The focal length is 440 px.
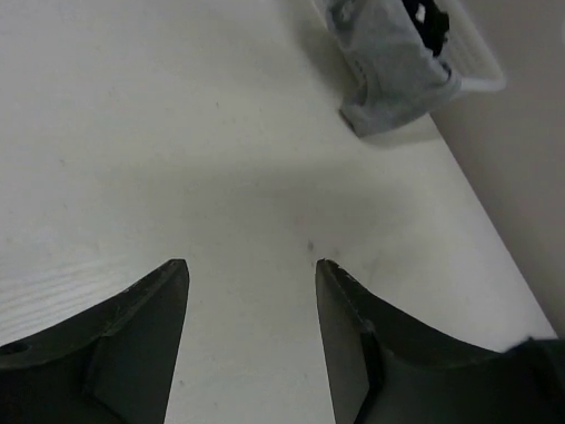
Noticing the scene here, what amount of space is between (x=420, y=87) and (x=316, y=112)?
0.121m

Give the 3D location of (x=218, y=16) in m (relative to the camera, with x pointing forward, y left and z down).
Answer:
(0.474, 0.070, -0.214)

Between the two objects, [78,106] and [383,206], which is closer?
[78,106]

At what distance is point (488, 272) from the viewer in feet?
1.934

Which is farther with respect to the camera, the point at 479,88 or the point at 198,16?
the point at 479,88

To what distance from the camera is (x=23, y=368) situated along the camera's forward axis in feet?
0.179

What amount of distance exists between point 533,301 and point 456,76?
1.146 ft

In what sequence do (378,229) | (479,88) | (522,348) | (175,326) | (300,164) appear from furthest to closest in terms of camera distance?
(479,88) → (378,229) → (300,164) → (175,326) → (522,348)

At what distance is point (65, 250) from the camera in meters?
0.268

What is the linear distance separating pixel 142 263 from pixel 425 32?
487 mm

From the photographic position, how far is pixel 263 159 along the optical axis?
416mm

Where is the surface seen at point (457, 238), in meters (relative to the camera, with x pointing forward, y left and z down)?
(0.577, -0.230, 0.035)

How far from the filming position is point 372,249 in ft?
1.500

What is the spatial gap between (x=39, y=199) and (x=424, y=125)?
55.6 cm

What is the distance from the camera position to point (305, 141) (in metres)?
0.469

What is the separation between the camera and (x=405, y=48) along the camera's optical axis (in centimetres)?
48.7

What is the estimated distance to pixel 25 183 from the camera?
0.271 metres

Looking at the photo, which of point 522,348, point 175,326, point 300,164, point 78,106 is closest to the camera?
point 522,348

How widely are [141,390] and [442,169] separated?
60.8 cm

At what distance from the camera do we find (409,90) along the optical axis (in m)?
0.511

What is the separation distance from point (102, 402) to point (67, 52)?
33.3cm

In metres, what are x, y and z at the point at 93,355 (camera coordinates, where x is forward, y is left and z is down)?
(0.072, 0.032, 0.025)

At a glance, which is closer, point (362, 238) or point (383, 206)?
point (362, 238)
